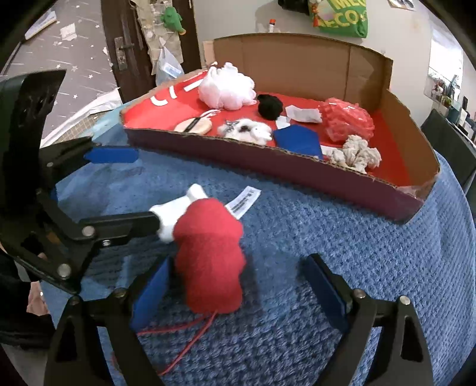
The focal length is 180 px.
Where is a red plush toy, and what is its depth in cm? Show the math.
Pixel: (207, 233)
Opposite edges: (175, 258), (243, 254)
Span in pixels = sqrt((243 - 175)^2 + (258 - 254)^2) = 68 px
Actual span ≈ 4.1 cm
Distance = focal length * actual span / span in pixels = 180 * 4.1 / 68 = 10.9 cm
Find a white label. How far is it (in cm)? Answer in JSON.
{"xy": [238, 207], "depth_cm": 14.5}
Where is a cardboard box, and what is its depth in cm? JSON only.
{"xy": [305, 66], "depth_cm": 24.7}
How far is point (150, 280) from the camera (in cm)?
8.0
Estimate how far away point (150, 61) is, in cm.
85.5
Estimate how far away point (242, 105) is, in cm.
27.1
